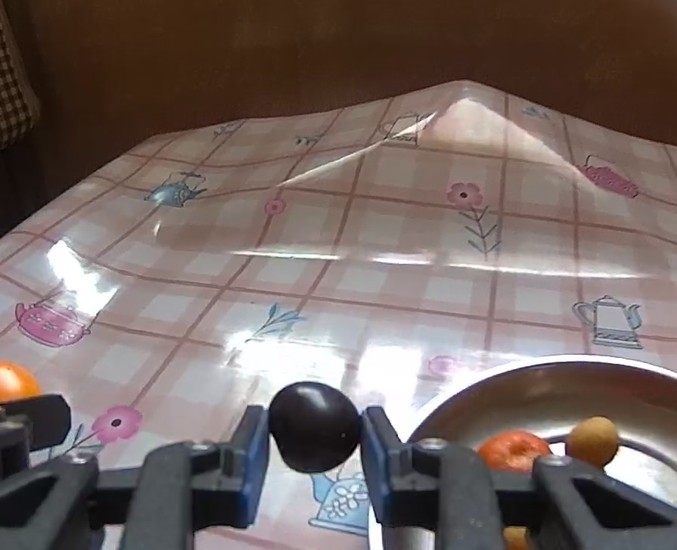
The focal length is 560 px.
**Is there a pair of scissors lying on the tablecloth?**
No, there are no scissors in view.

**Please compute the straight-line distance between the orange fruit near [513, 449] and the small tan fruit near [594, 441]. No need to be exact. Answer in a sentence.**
I get 0.04 m.

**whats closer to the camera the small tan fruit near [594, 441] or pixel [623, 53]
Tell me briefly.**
the small tan fruit near [594, 441]

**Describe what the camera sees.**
A gripper with blue-tipped fingers holds a dark, shiny round object above a table. The table has a glossy pink checked cover printed with teapots and flowers, and a metal bowl with a few round fruit-like items sits at the lower right. Behind the table is a plain brown surface.

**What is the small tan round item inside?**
The metal bowl.

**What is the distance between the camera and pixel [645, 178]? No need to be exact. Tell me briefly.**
0.45 m, roughly.

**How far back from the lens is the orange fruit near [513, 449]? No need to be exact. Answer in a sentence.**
It's 0.21 m away.

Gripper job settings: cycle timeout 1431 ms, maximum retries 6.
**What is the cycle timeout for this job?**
1431 ms

